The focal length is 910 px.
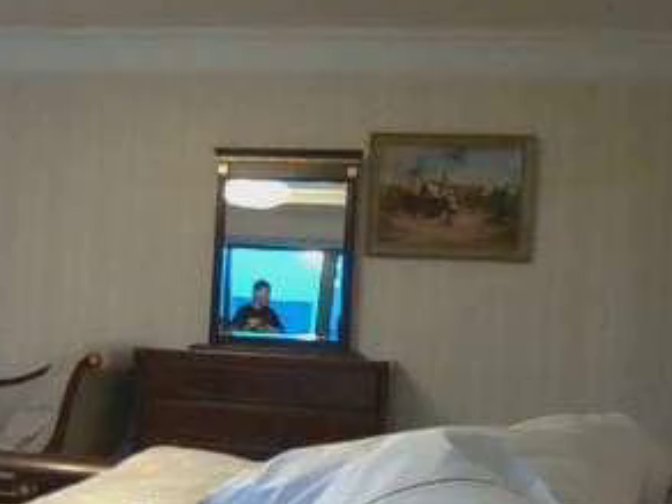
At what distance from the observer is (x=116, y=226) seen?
14.686ft

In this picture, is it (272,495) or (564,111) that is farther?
(564,111)

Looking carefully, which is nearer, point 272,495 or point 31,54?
point 272,495

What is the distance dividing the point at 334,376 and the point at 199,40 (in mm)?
1836

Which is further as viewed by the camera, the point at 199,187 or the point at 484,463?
the point at 199,187

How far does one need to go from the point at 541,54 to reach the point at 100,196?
2231 millimetres

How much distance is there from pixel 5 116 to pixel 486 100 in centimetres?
238.9

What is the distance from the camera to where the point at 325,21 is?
4308 mm

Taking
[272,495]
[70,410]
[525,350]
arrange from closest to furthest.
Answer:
[272,495] → [70,410] → [525,350]

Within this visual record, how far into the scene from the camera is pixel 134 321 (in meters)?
4.420

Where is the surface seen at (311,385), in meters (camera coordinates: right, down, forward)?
(-0.106, 0.568, 3.829)

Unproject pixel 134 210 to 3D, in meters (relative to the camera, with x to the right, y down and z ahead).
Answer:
(-0.996, -0.201, 4.476)

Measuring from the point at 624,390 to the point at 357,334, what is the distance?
124.5 centimetres

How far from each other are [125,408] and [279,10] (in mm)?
1963

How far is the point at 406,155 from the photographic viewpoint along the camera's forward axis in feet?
14.278

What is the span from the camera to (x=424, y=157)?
14.243 ft

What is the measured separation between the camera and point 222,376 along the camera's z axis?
12.732 feet

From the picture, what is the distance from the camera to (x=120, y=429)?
417.5 cm

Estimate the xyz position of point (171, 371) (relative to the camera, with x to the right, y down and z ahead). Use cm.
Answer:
(-71.9, 52.2, 391.0)

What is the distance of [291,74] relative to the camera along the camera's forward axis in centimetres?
445.4

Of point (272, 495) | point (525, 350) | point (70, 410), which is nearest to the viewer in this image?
point (272, 495)

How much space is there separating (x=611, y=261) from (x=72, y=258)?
8.477 feet

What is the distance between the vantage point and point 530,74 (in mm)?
4328
